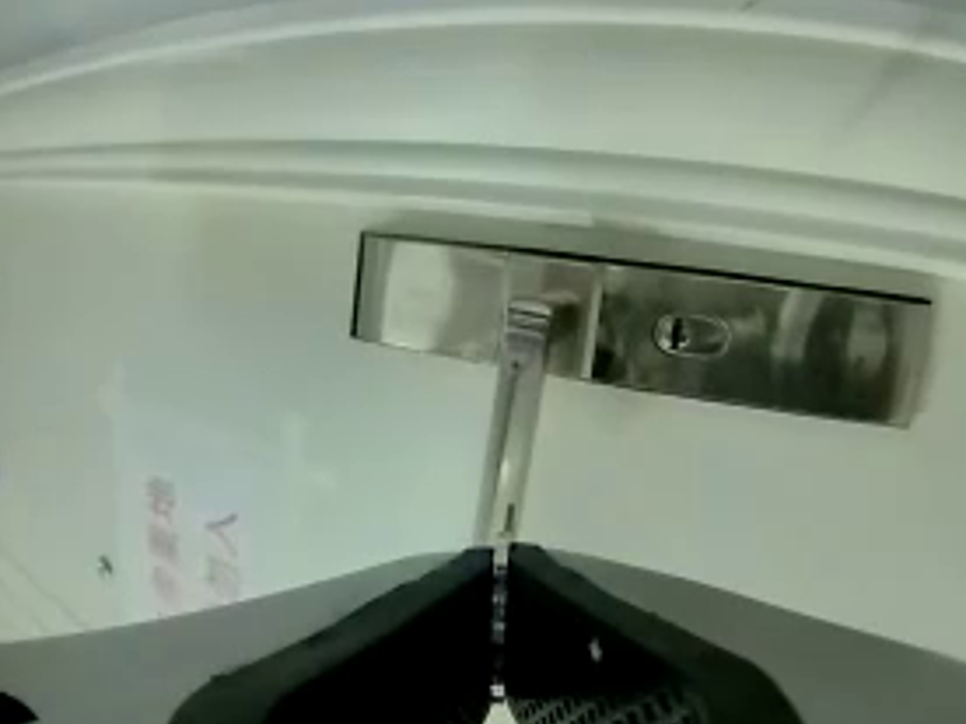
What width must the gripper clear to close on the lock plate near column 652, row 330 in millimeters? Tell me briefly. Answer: 67 millimetres wide.
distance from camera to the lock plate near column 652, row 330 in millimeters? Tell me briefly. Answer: About 268 millimetres.
